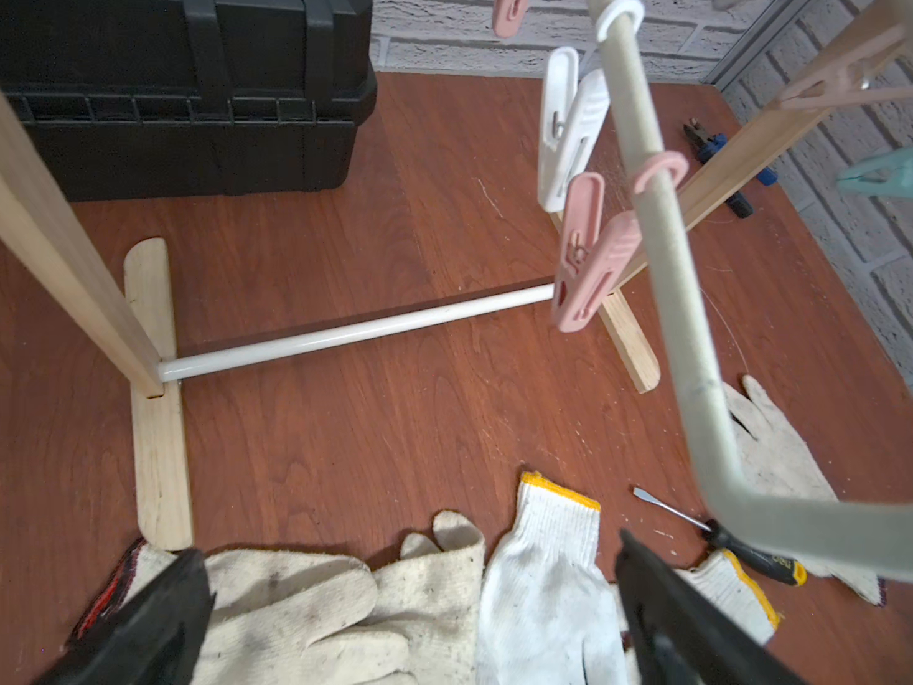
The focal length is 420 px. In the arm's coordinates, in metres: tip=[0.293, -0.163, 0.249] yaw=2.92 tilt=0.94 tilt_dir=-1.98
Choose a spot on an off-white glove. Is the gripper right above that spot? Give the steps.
Off-white glove: at (429, 587)
Spot straight below the gripper: (334, 547)
Error right in the picture ~ 0.066 m
Error up in the picture ~ -0.023 m
Picture right, in the arm's axes = (cos(yaw), sin(yaw)) = (cos(2.92), sin(2.92)) = (-0.976, 0.220)
Picture up, in the arm's axes = (-sin(yaw), cos(yaw)) = (-0.220, -0.976)
Move = error right * picture right + error up * picture up = 0.066 * (-0.976, 0.220) + (-0.023) * (-0.220, -0.976) = (-0.059, 0.037) m
Target = tip + move = (0.293, -0.163) + (-0.059, 0.037) = (0.234, -0.126) m
Distance to move = sqrt((-0.059)**2 + 0.037**2) = 0.070 m
Lined up (within 0.02 m)? 0.070 >= 0.02, so no
